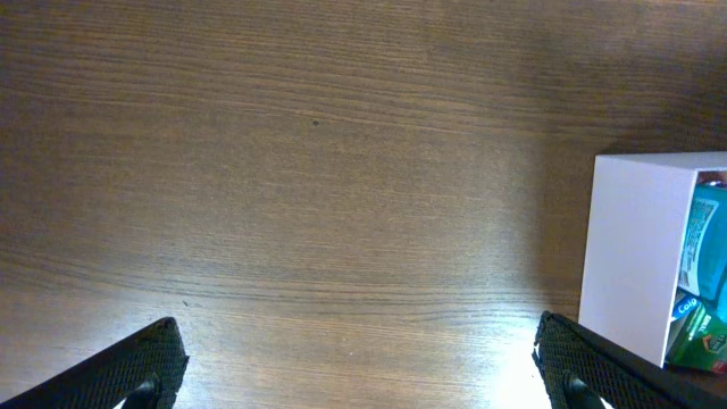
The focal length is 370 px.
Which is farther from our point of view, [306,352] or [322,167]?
[306,352]

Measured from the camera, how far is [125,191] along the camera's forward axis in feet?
1.020

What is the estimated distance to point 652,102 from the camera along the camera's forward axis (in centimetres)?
28.7

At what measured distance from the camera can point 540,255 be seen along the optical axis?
1.033ft

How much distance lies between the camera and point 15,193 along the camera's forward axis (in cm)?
31.3

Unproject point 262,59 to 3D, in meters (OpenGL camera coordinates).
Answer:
(-0.080, 0.114, -0.286)

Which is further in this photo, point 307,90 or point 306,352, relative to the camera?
point 306,352

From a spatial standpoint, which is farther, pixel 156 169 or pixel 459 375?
pixel 459 375

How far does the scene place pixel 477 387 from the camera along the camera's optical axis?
0.344m

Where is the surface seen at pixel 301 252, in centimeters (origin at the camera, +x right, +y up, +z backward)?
(-5.5, -4.1, -31.9)

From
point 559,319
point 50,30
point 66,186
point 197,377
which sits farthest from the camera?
point 197,377

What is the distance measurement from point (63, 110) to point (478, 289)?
37.8 centimetres

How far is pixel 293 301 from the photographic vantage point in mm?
329

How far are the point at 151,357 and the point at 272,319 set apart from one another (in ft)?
0.869

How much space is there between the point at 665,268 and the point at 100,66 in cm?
42.5

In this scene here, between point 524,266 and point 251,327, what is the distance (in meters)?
0.249

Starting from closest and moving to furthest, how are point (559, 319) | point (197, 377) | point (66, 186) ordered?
1. point (559, 319)
2. point (66, 186)
3. point (197, 377)

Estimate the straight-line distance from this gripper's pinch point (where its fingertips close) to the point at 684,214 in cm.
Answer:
21.5

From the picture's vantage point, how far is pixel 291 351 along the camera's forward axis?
34.0 cm

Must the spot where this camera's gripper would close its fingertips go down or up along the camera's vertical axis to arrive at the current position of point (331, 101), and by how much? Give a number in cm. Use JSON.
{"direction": "up", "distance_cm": 11.6}

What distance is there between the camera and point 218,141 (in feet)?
0.985

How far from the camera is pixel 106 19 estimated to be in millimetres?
282

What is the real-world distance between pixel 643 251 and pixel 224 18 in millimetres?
341

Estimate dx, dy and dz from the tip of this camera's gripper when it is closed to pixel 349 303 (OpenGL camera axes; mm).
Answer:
(-13, -54, -233)

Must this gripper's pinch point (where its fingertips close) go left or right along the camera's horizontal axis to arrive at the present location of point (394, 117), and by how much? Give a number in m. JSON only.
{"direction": "right", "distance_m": 0.024}

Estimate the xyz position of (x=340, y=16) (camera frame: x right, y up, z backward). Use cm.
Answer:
(-1.9, 14.3, -27.8)

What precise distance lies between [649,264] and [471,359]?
6.65 inches
